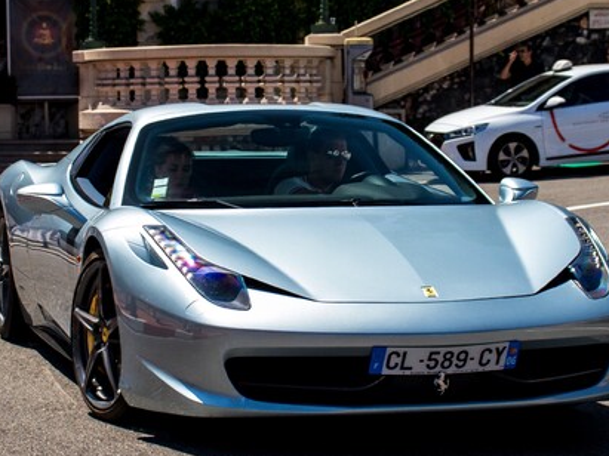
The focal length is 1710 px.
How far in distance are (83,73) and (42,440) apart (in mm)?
20244

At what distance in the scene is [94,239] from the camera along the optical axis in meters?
6.92

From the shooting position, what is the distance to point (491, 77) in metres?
28.2

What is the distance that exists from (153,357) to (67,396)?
1.31 m

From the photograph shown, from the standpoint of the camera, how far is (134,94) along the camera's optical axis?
25.7 meters

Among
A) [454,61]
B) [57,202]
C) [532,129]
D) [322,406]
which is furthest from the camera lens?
[454,61]

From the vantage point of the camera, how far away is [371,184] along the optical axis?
7436mm

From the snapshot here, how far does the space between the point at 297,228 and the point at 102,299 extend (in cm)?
81

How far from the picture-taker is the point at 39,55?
3140 centimetres

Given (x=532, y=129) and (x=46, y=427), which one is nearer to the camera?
(x=46, y=427)

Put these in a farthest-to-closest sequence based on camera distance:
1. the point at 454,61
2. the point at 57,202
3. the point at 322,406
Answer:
the point at 454,61, the point at 57,202, the point at 322,406

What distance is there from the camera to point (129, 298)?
6.34 m

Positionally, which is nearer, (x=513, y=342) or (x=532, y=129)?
(x=513, y=342)

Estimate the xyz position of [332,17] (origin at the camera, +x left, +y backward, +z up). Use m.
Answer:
(-0.52, -31.74, 3.91)

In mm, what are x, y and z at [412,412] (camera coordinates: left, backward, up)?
(-381, -6020, -649)

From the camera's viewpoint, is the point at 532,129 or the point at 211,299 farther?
the point at 532,129

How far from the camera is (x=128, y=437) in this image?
6402 mm

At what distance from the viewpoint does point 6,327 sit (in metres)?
9.11

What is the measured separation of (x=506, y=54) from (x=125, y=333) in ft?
73.7

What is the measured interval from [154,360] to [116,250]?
1.92 ft

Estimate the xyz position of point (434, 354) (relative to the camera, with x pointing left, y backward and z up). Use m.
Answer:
(-0.45, -5.96, -0.44)

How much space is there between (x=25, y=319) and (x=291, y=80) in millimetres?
17090

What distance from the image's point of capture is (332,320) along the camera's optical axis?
5943 millimetres
